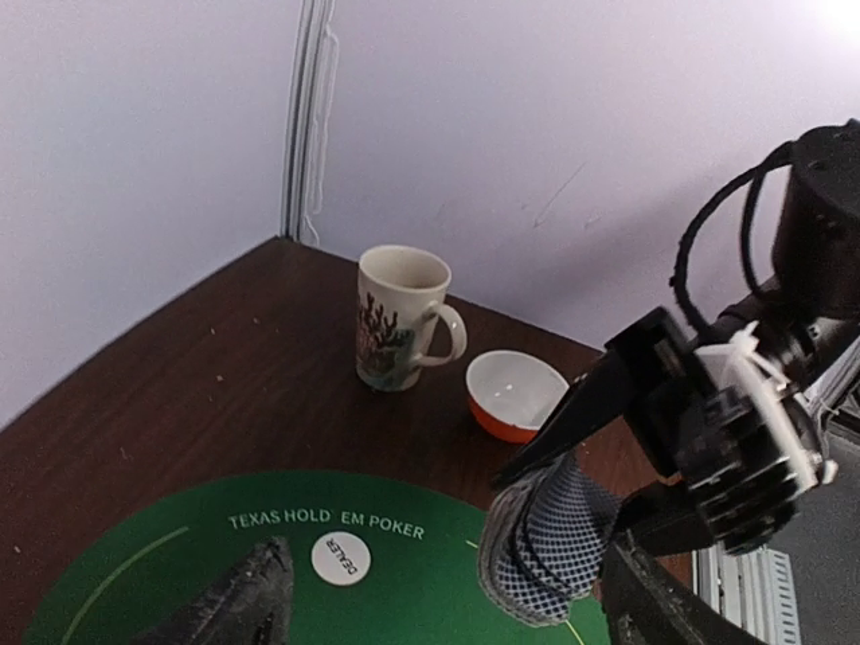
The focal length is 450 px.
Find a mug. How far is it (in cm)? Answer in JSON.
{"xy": [386, 303], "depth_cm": 41.8}
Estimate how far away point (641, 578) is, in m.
0.071
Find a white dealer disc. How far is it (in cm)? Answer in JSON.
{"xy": [339, 554], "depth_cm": 32.4}
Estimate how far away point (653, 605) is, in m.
0.065
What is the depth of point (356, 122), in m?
0.655
